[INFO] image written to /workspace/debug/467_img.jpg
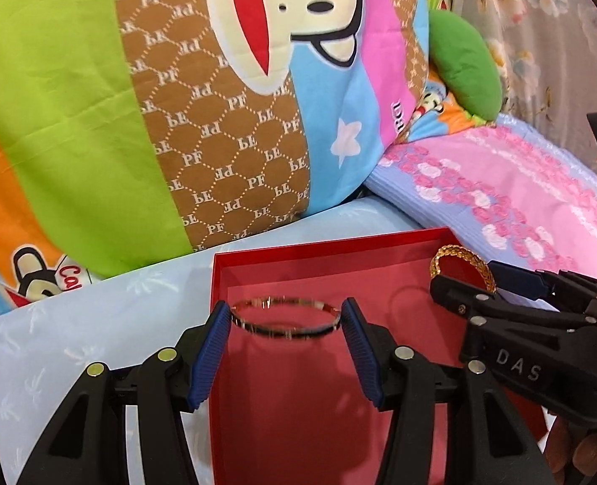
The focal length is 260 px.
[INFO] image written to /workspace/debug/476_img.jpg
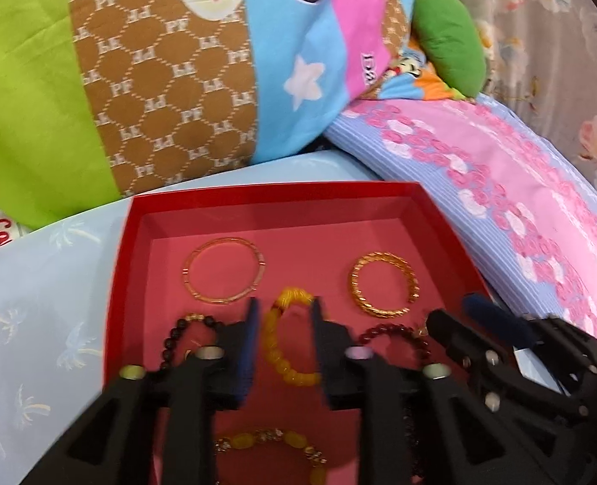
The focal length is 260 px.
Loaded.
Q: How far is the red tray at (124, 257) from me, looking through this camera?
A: 13.1 centimeters
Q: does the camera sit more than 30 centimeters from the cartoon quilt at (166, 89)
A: no
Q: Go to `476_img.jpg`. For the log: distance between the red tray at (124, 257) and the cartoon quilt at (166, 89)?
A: 12.9 centimeters
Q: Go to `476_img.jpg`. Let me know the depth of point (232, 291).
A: 17.7 centimeters
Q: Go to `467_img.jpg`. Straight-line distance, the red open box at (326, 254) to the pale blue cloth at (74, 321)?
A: 27.5 centimeters
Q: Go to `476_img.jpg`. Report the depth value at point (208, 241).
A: 19.7 centimeters
